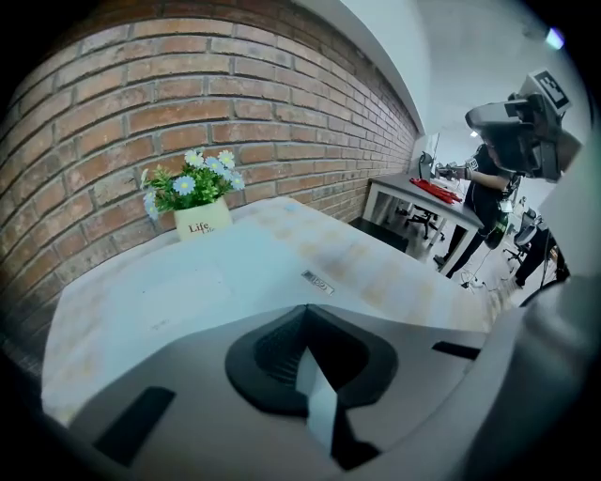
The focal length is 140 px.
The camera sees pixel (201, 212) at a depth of 24.2 cm.
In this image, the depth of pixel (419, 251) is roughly 141.3 cm.
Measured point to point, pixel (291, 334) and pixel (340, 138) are 71.7 cm apart.
